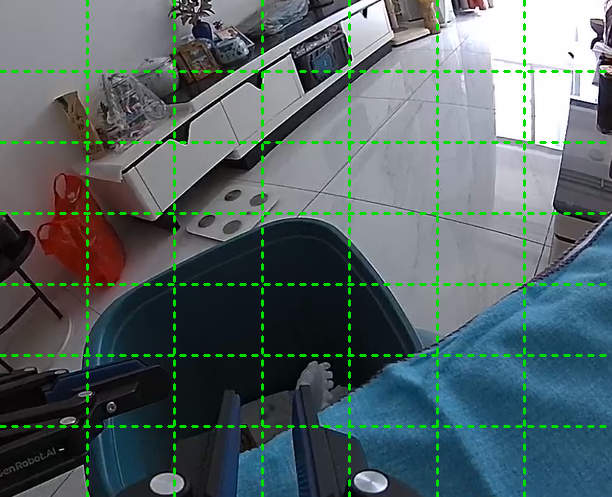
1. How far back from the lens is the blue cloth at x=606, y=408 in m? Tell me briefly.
It's 0.11m away.
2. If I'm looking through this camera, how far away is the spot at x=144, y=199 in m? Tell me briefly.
Approximately 1.44m.
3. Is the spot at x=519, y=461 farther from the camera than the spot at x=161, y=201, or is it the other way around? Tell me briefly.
That's the spot at x=161, y=201.
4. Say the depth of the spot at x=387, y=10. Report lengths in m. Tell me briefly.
About 2.53m from the camera.
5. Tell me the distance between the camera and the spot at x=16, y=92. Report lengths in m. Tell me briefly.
Maybe 1.23m.
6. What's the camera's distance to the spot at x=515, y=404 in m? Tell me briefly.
I'd say 0.12m.
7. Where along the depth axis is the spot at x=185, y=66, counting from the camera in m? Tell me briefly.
Around 1.64m.
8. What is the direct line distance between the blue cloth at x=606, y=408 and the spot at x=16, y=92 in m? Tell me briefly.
Around 1.73m, point to point.
